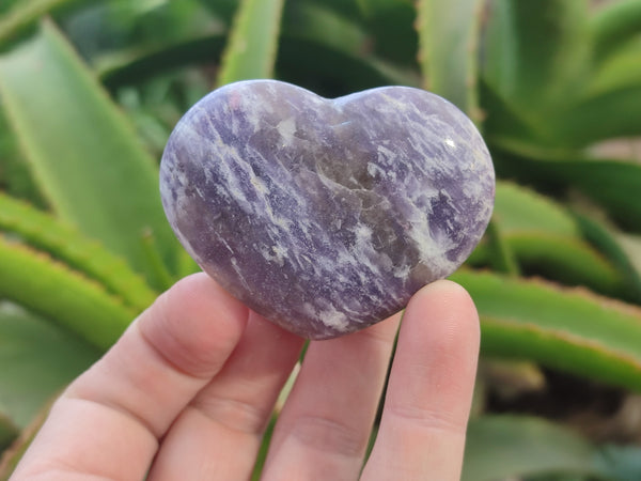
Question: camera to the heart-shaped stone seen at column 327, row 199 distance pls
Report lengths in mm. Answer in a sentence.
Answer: Its depth is about 181 mm.

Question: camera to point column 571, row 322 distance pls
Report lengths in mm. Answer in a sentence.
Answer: Its depth is about 242 mm.

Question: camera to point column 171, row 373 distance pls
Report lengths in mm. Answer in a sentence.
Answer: Its depth is about 200 mm.

